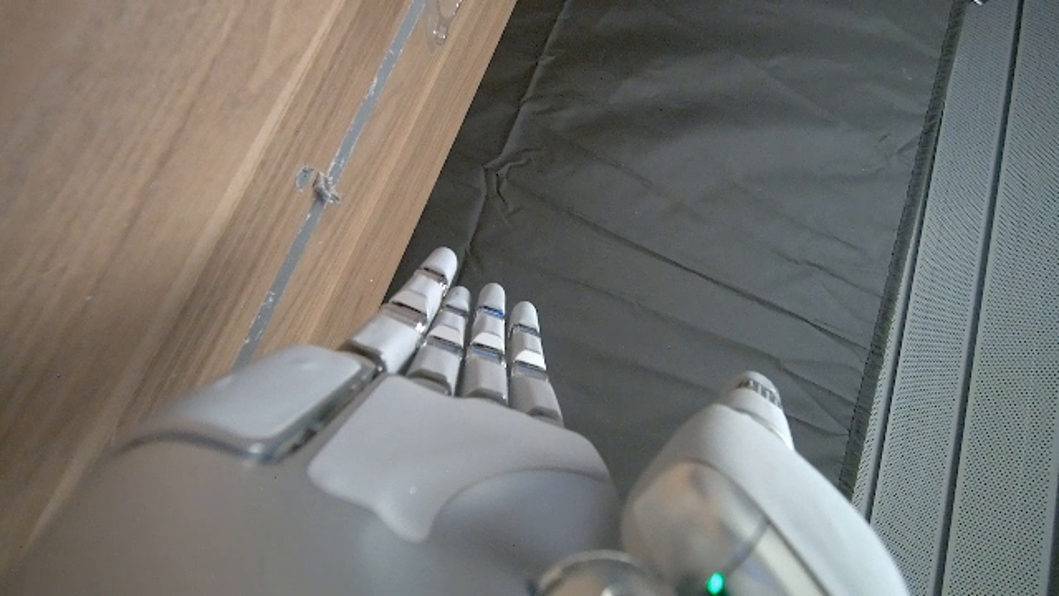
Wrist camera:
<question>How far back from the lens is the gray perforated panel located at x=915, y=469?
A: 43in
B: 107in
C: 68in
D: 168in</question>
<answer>A</answer>
